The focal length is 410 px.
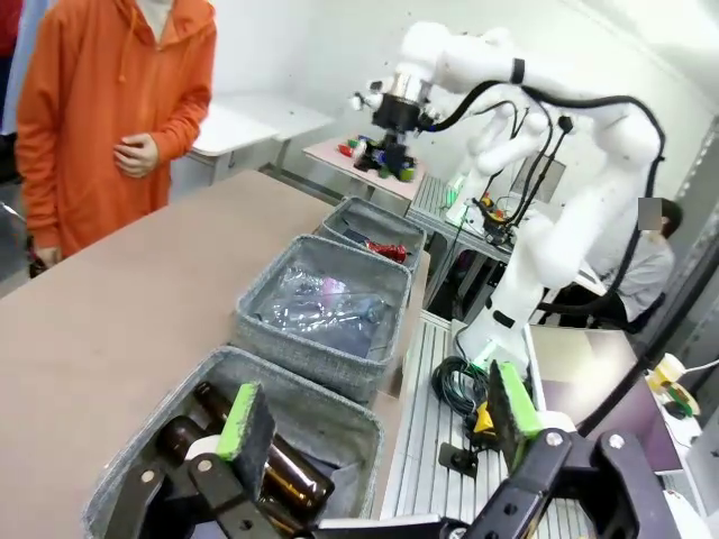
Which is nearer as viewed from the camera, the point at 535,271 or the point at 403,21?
the point at 535,271

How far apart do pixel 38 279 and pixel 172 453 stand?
1.206 feet

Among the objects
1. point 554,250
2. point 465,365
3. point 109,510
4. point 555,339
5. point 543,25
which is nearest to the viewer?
point 109,510

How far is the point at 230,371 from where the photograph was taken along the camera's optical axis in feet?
1.508

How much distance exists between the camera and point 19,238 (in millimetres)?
1601

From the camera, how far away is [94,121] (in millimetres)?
610

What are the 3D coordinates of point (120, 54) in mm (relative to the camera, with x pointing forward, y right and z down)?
(580, -441, -408)

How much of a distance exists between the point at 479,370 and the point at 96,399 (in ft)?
2.688

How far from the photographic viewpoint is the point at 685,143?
223.8 cm

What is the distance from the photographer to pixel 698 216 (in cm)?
206.9

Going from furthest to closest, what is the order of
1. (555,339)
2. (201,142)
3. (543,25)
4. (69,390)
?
(543,25), (201,142), (555,339), (69,390)

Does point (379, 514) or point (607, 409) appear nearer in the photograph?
point (379, 514)

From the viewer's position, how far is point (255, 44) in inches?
87.51

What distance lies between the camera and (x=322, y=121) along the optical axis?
100.69 inches

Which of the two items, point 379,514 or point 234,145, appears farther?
point 234,145

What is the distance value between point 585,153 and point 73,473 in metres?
3.236

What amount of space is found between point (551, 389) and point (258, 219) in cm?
83.1

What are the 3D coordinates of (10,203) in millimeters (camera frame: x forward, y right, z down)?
(1701, -2019, -415)

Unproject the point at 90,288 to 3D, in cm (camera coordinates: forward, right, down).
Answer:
(52.8, -41.2, 1.9)

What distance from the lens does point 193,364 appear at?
0.508m

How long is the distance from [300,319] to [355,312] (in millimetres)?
116

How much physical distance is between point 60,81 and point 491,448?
1113mm

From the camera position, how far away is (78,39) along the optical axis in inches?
20.00
